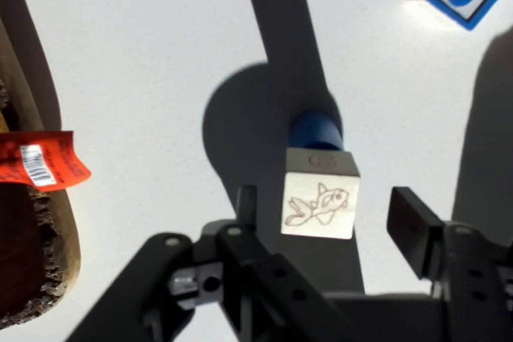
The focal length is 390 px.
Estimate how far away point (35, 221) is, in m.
0.26
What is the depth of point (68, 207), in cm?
22.9
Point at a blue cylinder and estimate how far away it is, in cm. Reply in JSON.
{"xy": [313, 132], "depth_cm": 20.6}
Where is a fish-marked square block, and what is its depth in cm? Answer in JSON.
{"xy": [323, 174], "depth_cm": 15.5}
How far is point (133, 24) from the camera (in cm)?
22.6
